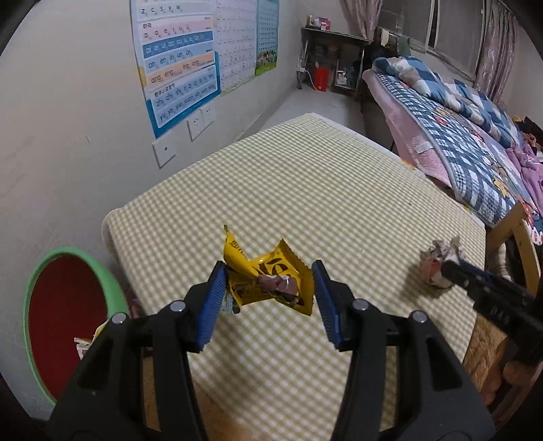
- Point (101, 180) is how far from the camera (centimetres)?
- 38.0 centimetres.
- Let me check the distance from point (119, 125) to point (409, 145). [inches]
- 31.3 inches.
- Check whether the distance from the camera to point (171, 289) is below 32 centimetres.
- Yep.
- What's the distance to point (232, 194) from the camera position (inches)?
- 12.1 inches.
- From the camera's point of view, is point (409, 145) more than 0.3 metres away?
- Yep.
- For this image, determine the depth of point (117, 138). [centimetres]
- 38.8 centimetres.
